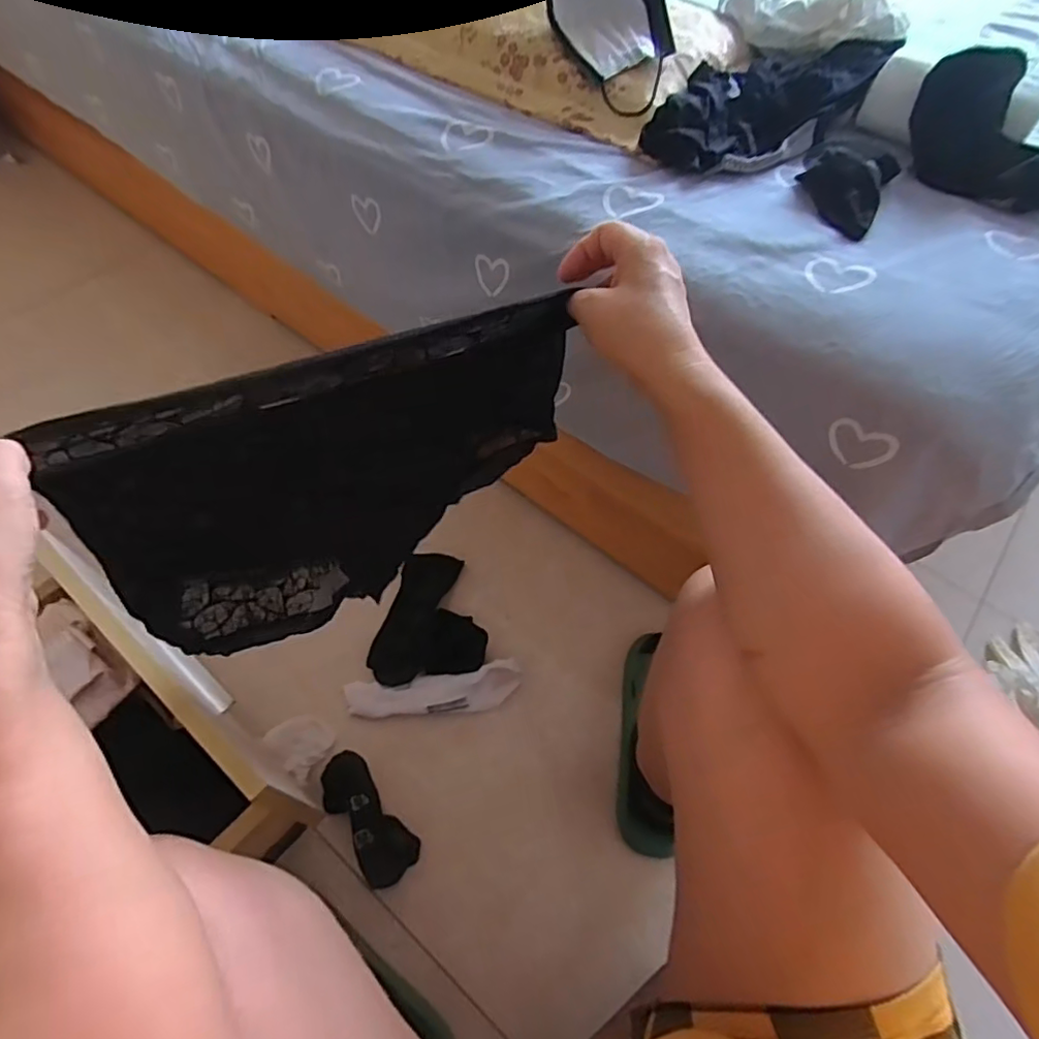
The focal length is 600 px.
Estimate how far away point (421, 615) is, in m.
0.786
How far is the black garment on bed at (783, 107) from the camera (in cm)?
58.6
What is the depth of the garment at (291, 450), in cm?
44.7
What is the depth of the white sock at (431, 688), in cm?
75.1
